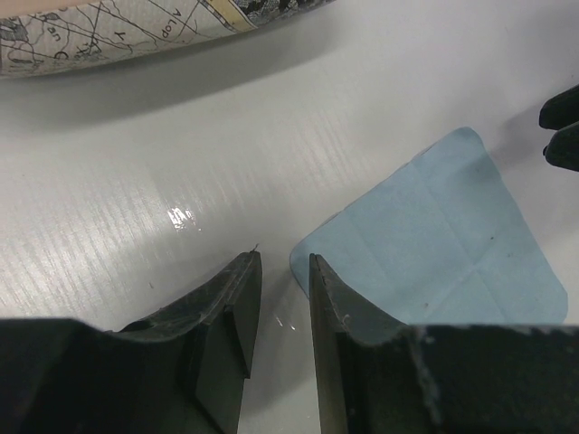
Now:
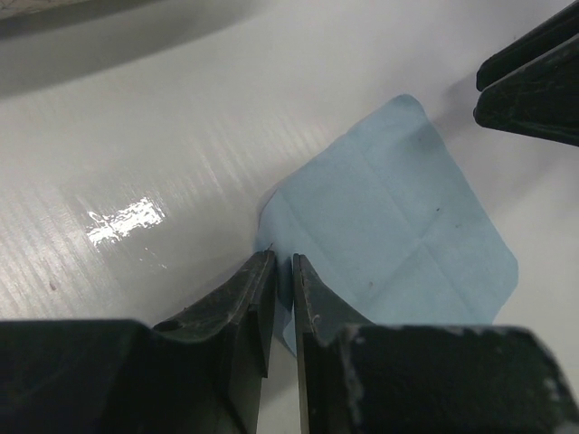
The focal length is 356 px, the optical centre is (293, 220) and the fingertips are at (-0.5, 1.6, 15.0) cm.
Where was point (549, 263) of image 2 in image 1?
out of view
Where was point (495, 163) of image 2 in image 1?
[549, 196]
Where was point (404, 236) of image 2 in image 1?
[459, 262]
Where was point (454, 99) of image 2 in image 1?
[511, 133]
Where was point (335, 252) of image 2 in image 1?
[394, 272]
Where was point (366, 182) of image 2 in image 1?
[426, 208]
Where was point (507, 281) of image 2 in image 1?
[556, 312]
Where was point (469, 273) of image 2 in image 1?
[520, 302]
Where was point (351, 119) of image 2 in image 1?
[414, 149]
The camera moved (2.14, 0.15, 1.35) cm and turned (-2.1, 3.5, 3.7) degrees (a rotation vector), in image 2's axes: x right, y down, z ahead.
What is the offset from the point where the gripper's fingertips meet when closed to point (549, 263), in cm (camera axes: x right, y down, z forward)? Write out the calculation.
Same point in image 1: out of view, so can't triangulate
Estimated depth ≈ 22.6 cm
Right of the camera ≈ 16.5 cm
Down from the camera ≈ 2.8 cm
From the fingertips = (right, down, depth) - fingertips = (16.5, 2.8, 22.6) - (-0.5, 1.6, 15.0) = (17.0, 1.2, 7.6) cm
Between the fingers? no
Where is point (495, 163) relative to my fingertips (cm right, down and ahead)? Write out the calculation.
Same point in image 1: (549, 196)
Lens distortion: small, but the parallax is too slight for a reliable depth
Estimated depth ≈ 21.3 cm
Right of the camera = (x - centre x) * depth / focal length = (495 - 293) * 21.3 / 356 = 12.1 cm
Down from the camera = (y - centre y) * depth / focal length = (163 - 220) * 21.3 / 356 = -3.4 cm
From the fingertips = (right, down, depth) - fingertips = (12.1, -3.4, 21.3) - (-0.5, 1.6, 15.0) = (12.6, -5.0, 6.3) cm
Between the fingers? no
